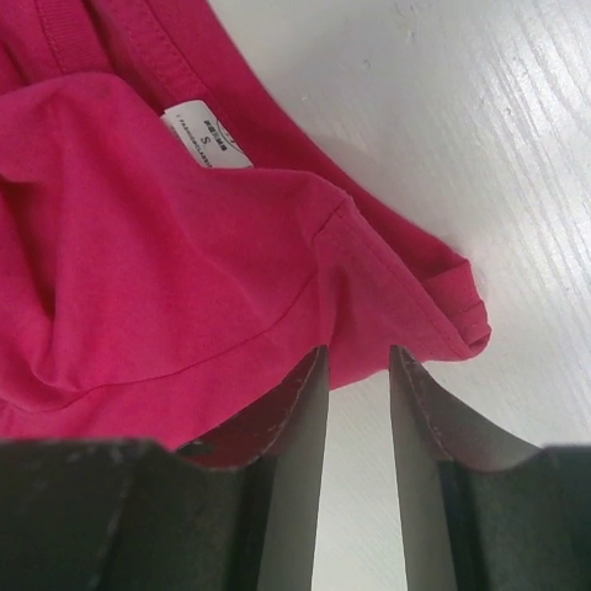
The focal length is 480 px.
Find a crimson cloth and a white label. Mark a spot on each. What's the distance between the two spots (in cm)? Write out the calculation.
Crimson cloth: at (127, 271), depth ≈ 18.5 cm
White label: at (207, 136), depth ≈ 15.1 cm
Gap in the image plane ≈ 5.8 cm
Depth gap = 18.5 − 15.1 = 3.4 cm
Distance = √(gap in the image plane² + depth gap²) = √(5.8² + 3.4²) = 6.7 cm
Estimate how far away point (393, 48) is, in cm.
15.4
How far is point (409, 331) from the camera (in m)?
0.172
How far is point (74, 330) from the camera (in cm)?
19.8
